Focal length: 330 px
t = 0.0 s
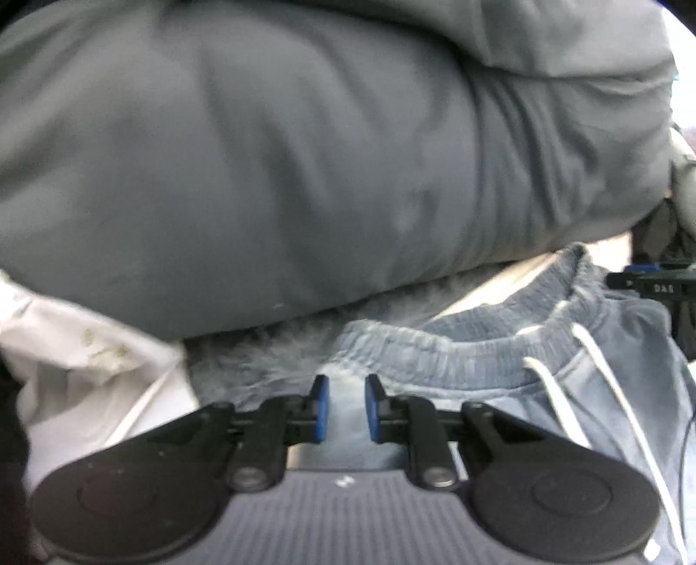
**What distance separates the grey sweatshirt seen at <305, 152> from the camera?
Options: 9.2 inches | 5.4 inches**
5.4 inches

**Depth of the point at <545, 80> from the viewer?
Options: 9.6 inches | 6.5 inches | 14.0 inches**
6.5 inches

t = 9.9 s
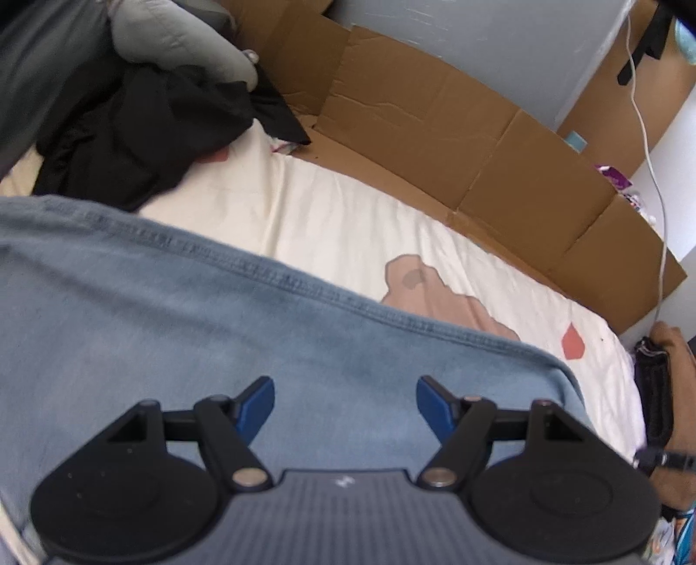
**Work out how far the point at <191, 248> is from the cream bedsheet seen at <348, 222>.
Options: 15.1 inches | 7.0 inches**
7.0 inches

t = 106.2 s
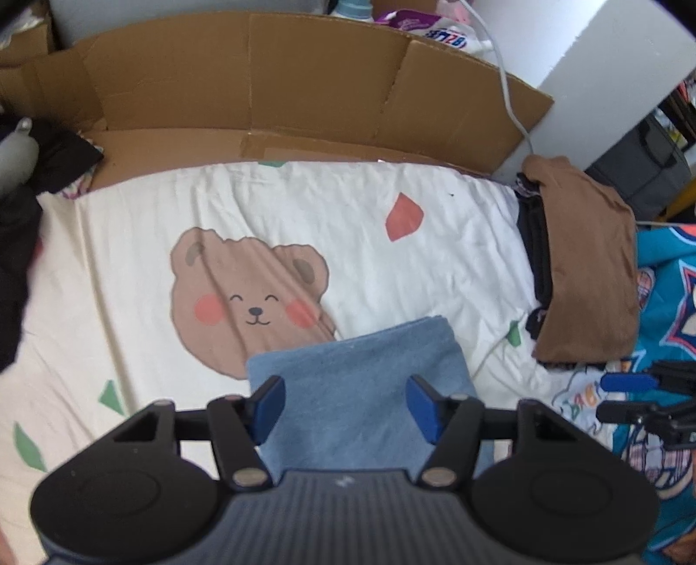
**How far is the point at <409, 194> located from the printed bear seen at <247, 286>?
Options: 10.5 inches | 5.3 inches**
10.5 inches

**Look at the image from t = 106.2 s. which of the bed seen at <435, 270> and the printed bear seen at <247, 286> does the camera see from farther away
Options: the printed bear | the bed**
the bed

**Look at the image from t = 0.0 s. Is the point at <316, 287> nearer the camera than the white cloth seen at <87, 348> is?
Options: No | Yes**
No

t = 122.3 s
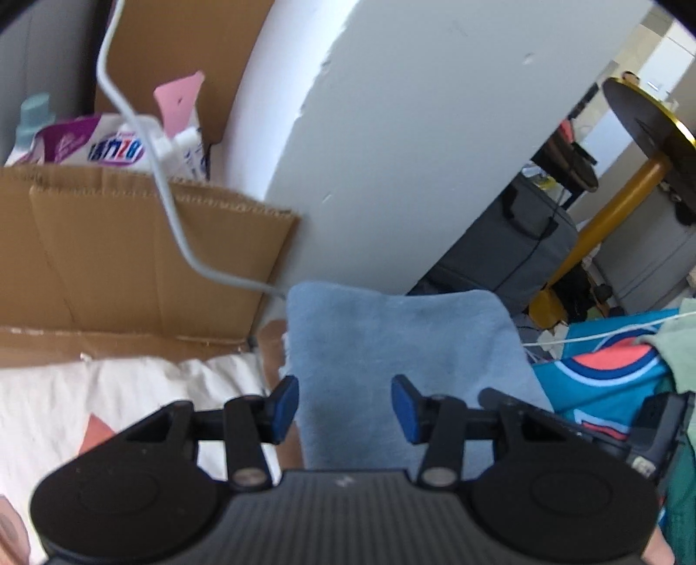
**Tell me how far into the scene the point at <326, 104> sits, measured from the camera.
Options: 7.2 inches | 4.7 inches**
7.2 inches

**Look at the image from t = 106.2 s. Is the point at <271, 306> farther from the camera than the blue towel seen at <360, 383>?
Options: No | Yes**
Yes

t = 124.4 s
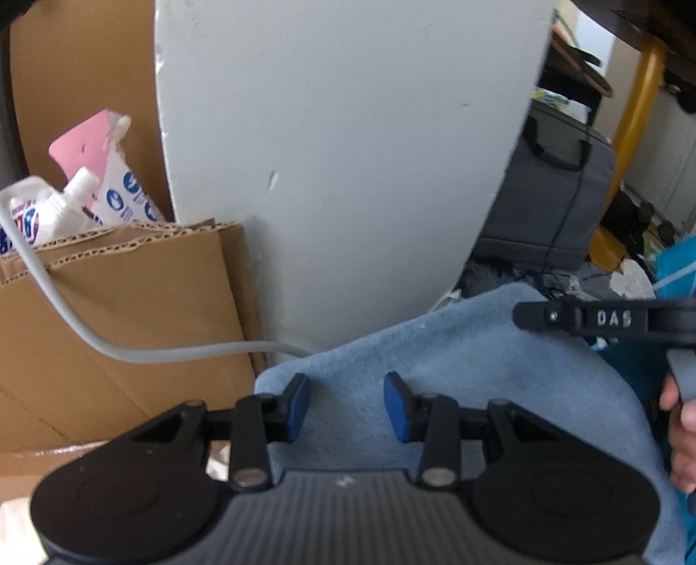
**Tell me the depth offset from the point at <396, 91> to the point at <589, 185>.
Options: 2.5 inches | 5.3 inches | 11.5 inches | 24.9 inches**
11.5 inches

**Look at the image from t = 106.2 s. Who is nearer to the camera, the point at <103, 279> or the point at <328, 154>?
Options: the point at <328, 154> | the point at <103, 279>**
the point at <103, 279>

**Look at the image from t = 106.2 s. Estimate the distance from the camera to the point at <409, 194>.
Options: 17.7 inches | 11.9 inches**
17.7 inches

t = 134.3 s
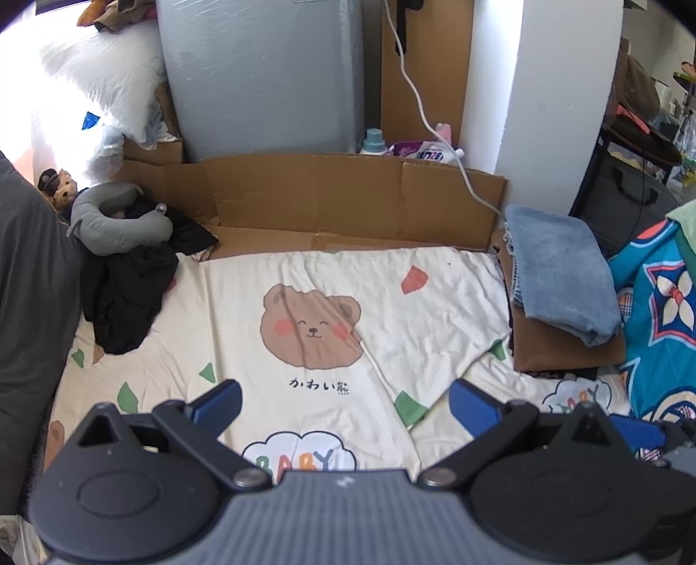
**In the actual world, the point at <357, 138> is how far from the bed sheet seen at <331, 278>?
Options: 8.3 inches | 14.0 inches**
14.0 inches

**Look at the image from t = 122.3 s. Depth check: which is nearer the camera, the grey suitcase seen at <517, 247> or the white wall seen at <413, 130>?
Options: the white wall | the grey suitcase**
the white wall

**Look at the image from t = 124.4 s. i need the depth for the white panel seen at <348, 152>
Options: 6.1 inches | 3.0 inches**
6.1 inches

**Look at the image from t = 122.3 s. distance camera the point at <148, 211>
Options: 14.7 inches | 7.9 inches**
7.9 inches

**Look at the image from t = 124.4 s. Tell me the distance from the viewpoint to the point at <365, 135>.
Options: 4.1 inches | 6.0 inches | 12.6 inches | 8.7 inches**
6.0 inches

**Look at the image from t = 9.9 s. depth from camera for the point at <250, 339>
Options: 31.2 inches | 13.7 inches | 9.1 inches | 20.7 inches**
9.1 inches

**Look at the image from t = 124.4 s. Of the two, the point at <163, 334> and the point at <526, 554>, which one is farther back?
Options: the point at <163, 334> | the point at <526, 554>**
the point at <163, 334>

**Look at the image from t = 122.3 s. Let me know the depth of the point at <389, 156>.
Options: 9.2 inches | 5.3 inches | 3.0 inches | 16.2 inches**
9.2 inches

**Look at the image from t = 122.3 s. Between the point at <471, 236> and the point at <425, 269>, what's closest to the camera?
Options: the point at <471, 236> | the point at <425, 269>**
the point at <425, 269>

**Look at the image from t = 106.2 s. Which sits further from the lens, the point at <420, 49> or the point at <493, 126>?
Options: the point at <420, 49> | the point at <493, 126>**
the point at <493, 126>

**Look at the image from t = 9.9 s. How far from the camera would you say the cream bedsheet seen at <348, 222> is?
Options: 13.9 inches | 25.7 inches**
13.9 inches

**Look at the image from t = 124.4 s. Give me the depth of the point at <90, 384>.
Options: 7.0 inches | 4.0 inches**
7.0 inches

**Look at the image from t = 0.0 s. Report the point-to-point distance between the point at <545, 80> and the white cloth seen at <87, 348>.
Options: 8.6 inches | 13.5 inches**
13.5 inches

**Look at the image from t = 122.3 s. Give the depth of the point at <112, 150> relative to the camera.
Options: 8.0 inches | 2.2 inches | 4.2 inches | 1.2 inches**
8.0 inches

